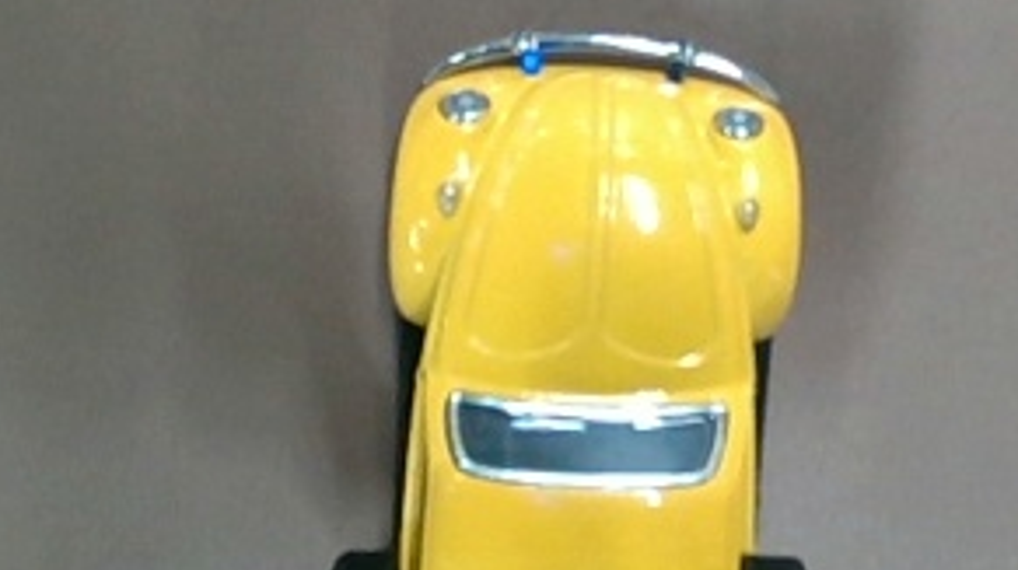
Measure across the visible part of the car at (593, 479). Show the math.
Real span ≈ 3.9 cm
Edges: (398, 478), (755, 480)
Span in the image = √((755 - 398)² + (480 - 478)²) = 357 px
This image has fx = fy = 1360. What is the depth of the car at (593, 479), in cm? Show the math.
Distance = focal length · real span / span in the image = 1360 · 3.9 / 357 = 14.9 cm
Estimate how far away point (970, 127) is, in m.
0.17
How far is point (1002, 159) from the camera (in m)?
0.17
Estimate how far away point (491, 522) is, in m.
0.14
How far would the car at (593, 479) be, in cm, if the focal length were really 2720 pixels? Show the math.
Distance = focal length · real span / span in the image = 2720 · 3.9 / 357 = 29.7 cm
